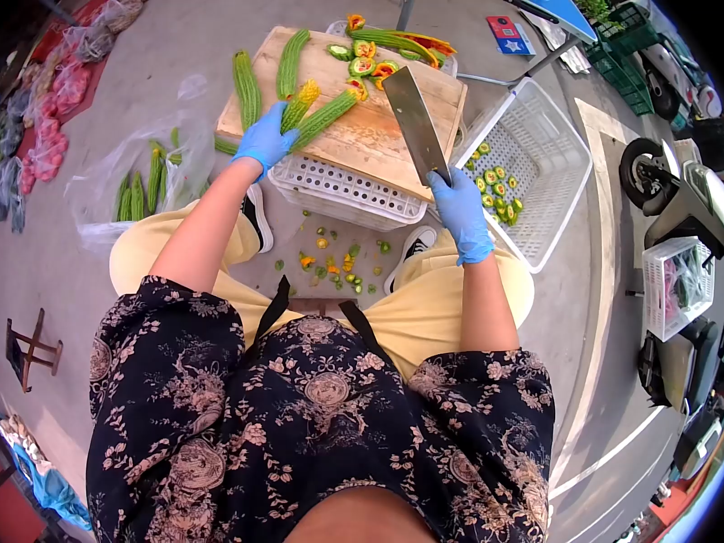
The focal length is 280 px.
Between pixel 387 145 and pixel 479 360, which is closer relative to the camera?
pixel 479 360

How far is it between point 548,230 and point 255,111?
82.1cm

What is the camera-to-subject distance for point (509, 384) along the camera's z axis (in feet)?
1.004

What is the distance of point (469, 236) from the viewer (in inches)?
13.09

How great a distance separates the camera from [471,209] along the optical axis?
0.334m

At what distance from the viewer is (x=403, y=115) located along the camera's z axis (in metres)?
0.367

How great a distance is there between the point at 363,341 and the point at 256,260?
23.82 inches

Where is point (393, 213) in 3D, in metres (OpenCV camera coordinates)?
(0.068, -0.124, 0.588)

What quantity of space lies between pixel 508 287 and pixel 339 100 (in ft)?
1.564

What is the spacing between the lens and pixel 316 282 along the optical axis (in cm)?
90.4

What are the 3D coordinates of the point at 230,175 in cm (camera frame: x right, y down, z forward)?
(-16.3, -12.4, 30.9)

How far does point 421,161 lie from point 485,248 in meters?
0.167

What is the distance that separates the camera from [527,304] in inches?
16.78

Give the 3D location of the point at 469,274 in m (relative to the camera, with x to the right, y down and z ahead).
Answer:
(0.147, 0.003, 0.359)

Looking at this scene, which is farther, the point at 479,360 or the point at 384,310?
the point at 384,310

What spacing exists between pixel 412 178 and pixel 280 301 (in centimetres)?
36.0

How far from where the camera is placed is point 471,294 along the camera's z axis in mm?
357

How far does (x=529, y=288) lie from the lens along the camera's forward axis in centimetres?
42.3

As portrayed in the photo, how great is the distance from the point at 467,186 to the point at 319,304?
25.19 inches

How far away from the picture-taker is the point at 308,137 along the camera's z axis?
49.7 cm
